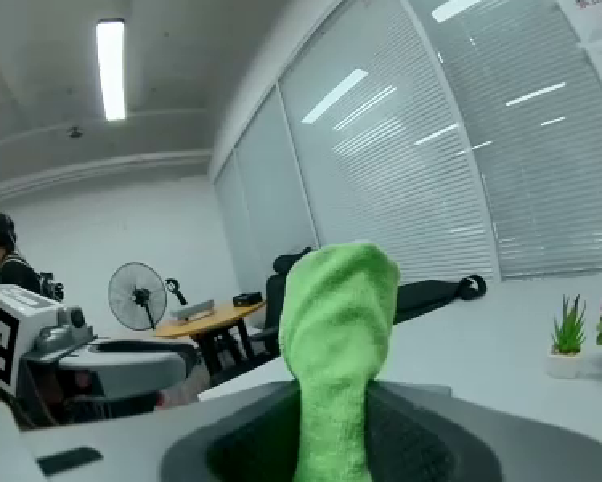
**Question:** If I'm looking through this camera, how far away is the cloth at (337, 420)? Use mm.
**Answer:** 81 mm

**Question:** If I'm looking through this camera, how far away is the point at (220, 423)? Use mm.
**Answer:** 61 mm

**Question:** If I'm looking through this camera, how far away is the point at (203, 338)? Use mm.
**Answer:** 1808 mm

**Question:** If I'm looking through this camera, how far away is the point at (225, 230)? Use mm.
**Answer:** 3498 mm

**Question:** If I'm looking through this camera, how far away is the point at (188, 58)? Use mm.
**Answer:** 2440 mm

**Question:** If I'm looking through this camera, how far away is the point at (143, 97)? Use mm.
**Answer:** 2742 mm

